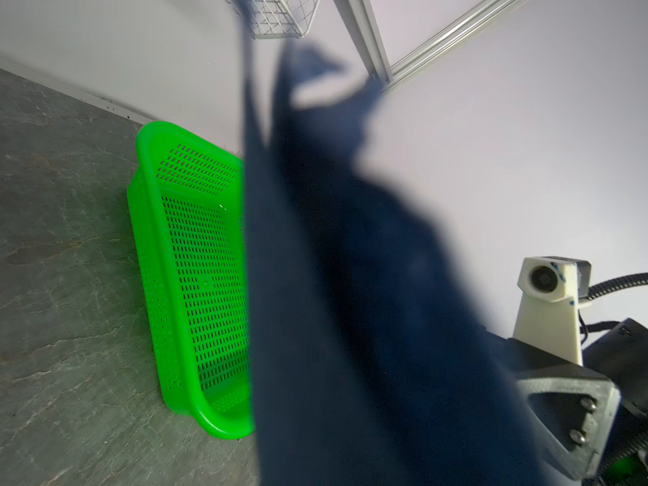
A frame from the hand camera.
Input: Distance of pixel (492, 212) from the lens? (Unit: inches)
Output: approx. 24.4 inches
Input: Estimate the distance that separates pixel (156, 348) and pixel (13, 131). (Unit: inches)
Output: approx. 10.8 inches
Input: Tell me the distance from the camera to pixel (181, 442). (Unit: inches)
Output: approx. 12.5 inches
Input: Is pixel (482, 66) more remote from the camera than pixel (142, 280)? Write 1 for yes and 0 for no.
Output: 1
Input: What's the distance from my viewpoint to pixel (13, 131)? (Unit: inches)
Output: approx. 11.4 inches
Input: Range to pixel (156, 348)? (Unit: inches)
Output: approx. 12.6 inches
